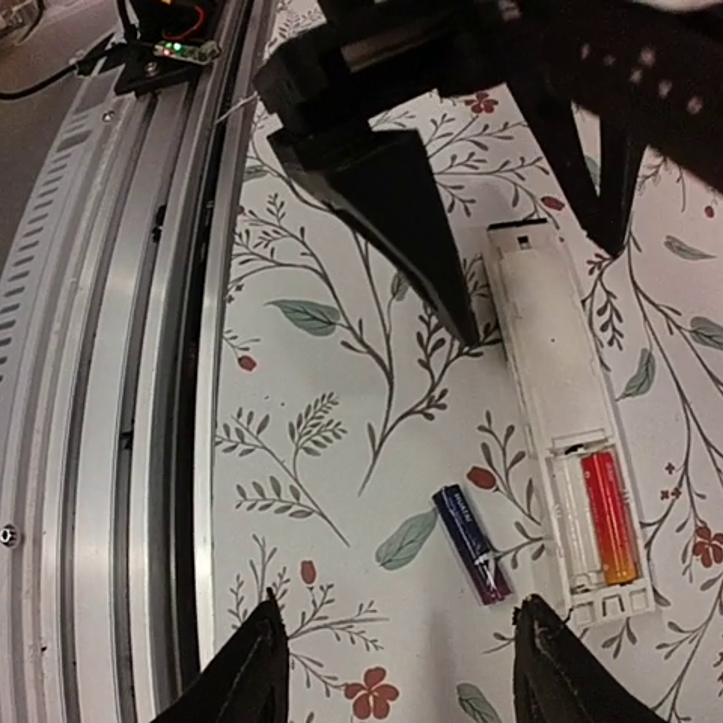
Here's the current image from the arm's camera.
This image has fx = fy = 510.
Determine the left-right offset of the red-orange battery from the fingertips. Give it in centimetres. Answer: right: 6.7
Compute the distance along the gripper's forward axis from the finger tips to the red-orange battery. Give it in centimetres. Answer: 5.0
